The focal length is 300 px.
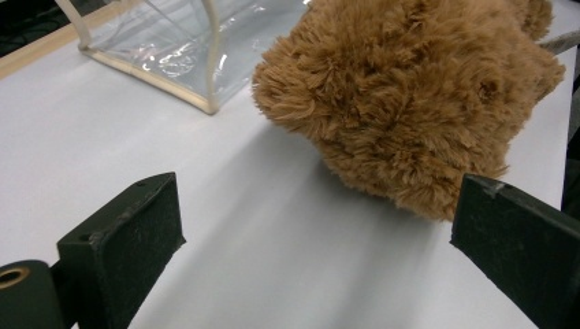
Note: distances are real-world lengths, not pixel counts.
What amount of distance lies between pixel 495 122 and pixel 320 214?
117mm

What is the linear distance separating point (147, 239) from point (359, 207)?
0.160m

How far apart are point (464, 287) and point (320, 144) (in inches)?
4.74

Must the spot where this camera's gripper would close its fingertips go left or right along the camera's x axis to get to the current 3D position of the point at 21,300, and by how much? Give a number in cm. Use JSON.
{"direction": "left", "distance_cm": 5.6}

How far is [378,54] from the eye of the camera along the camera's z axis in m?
0.127

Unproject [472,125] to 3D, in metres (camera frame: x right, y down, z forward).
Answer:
(0.081, -0.017, 0.132)

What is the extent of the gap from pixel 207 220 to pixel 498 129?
17.9cm

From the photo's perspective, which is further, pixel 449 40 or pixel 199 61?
pixel 199 61

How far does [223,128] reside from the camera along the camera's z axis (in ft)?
0.862

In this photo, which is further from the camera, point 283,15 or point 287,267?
point 283,15

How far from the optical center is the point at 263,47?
33.4 cm

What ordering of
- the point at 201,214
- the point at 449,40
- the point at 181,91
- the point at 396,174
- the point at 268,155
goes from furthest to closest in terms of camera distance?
the point at 181,91 → the point at 268,155 → the point at 201,214 → the point at 396,174 → the point at 449,40

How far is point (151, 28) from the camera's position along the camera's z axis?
0.370 metres

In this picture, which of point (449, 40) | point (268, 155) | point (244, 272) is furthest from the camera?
point (268, 155)

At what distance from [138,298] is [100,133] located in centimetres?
24.3

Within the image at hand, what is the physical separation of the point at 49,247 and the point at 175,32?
272 millimetres

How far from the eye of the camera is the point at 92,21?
0.388 metres

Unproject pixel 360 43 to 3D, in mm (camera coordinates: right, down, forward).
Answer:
(32, -55, 134)

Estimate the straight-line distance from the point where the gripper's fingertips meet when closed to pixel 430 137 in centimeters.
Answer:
6.2

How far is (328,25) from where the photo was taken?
14.8cm

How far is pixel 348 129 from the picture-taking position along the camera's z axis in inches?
5.83

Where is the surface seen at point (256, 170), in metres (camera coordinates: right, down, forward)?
(-0.026, 0.005, 0.233)

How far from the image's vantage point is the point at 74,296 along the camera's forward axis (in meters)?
0.061

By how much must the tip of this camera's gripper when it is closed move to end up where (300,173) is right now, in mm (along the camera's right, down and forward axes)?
(-2, -1, 116)

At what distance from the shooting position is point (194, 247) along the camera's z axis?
197mm

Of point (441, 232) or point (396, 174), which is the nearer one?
point (396, 174)

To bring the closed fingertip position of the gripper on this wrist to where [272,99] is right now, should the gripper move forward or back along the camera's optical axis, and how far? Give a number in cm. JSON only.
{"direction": "forward", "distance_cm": 4.3}
